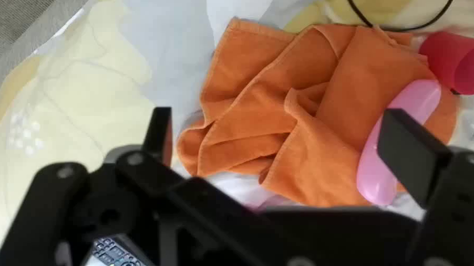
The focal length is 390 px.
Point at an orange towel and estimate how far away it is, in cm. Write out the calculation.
Pixel: (300, 89)
Edges: (283, 195), (328, 24)
Size in the image = sqrt((328 - 283)^2 + (195 - 24)^2) = 177 px
True size ≈ 27.8 cm
Depth = focal length * true size / size in the image = 390 * 27.8 / 177 = 61.3 cm
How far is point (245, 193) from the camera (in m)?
0.65
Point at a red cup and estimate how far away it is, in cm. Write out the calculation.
Pixel: (464, 57)
Edges: (453, 89), (465, 36)
Size in the image = sqrt((465 - 453)^2 + (89 - 36)^2) = 54 px
True size ≈ 7.2 cm
Depth = focal length * true size / size in the image = 390 * 7.2 / 54 = 52.0 cm
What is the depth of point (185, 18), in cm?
50.2
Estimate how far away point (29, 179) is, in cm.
56.2
